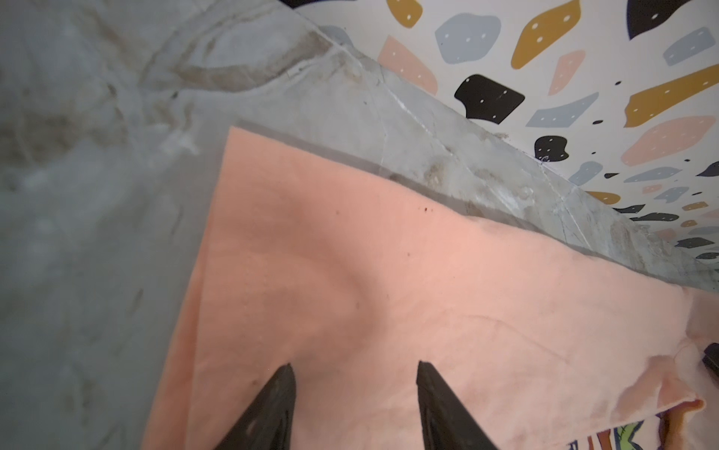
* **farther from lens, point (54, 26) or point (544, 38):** point (544, 38)
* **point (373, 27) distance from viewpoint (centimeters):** 16
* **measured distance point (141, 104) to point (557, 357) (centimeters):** 27
